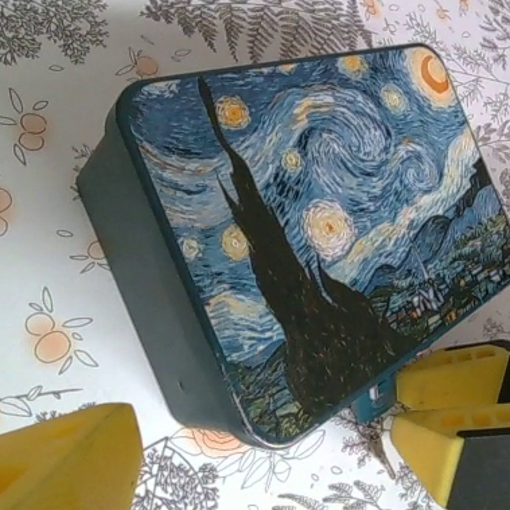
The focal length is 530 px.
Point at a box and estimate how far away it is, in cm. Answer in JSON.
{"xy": [300, 221], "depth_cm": 19.2}
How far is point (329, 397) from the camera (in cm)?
18.2
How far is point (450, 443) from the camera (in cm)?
21.8
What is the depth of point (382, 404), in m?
0.267
